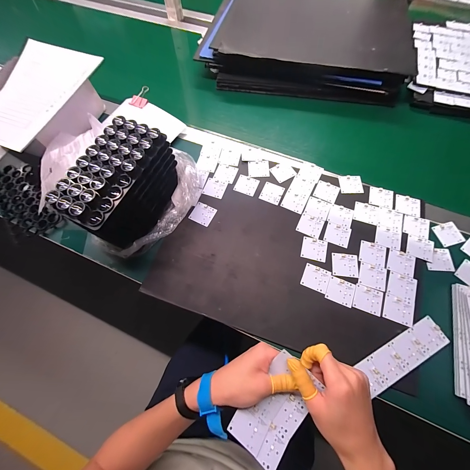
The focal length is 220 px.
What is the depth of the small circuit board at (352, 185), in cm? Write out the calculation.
Edges: (339, 184), (362, 184)
Physical span ≈ 5.2 cm
Apparent span = 362 - 339 = 23 px
Distance = focal length × physical span / apparent span = 220 × 5.2 / 23 = 49.7 cm
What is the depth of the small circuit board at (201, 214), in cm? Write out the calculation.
Edges: (192, 209), (212, 219)
Physical span ≈ 4.7 cm
Apparent span = √((212 - 192)² + (219 - 209)²) = 22 px
Distance = focal length × physical span / apparent span = 220 × 4.7 / 22 = 47.0 cm
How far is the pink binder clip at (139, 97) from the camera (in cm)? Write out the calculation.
Edges: (145, 85), (137, 107)
Physical span ≈ 6.0 cm
Apparent span = √((145 - 137)² + (107 - 85)²) = 23 px
Distance = focal length × physical span / apparent span = 220 × 6.0 / 23 = 57.4 cm
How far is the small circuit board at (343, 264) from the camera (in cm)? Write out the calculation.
Edges: (331, 265), (358, 265)
Physical span ≈ 5.0 cm
Apparent span = 358 - 331 = 27 px
Distance = focal length × physical span / apparent span = 220 × 5.0 / 27 = 40.7 cm
